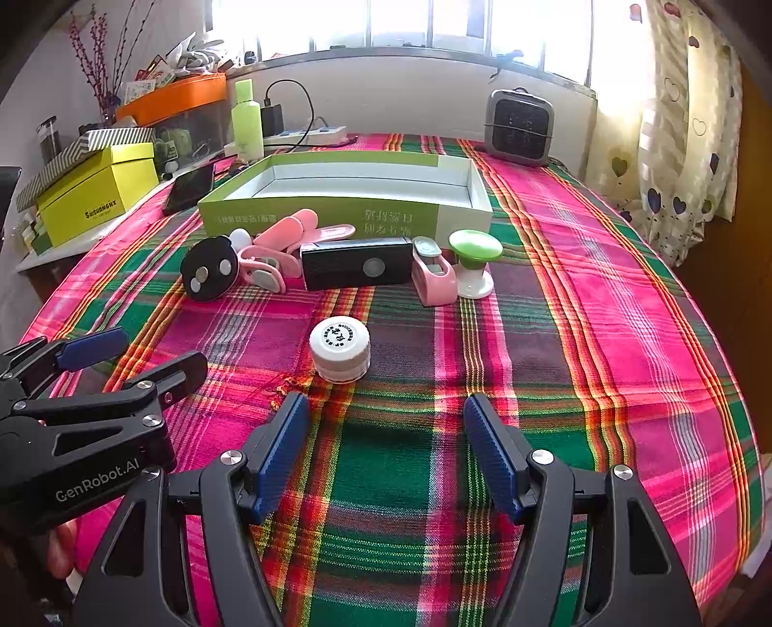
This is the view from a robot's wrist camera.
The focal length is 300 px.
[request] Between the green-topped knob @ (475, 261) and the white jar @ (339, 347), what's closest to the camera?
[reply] When the green-topped knob @ (475, 261) and the white jar @ (339, 347) are compared by distance to the camera, the closer is the white jar.
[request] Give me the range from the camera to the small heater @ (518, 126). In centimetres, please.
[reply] Seen from the camera, the small heater @ (518, 126) lies at a depth of 37.6 cm.
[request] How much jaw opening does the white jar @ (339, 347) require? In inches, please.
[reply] A gripper closing on the white jar @ (339, 347) needs an opening of about 1.0 in.
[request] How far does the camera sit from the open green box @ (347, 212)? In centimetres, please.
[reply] The open green box @ (347, 212) lies at roughly 20.0 cm from the camera.
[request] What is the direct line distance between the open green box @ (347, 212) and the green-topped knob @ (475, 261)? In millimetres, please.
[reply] Taking depth into account, the open green box @ (347, 212) and the green-topped knob @ (475, 261) are 98 mm apart.
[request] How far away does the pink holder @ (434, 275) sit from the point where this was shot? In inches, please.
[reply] The pink holder @ (434, 275) lies at roughly 6.2 in from the camera.
